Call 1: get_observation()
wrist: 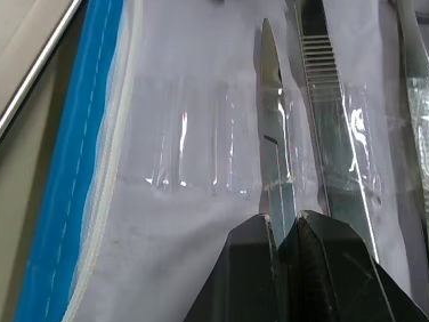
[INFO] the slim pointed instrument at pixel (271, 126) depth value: 5 in.
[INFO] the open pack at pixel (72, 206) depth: 4 in.
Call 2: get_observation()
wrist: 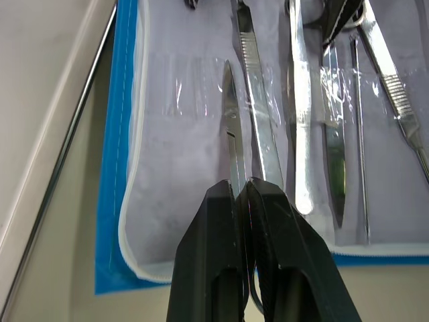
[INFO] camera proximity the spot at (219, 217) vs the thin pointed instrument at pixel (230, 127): The spot at (219, 217).
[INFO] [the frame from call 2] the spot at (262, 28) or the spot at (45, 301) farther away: The spot at (262, 28).
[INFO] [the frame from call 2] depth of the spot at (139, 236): 4 in.
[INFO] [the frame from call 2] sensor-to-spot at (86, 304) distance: 5 in.
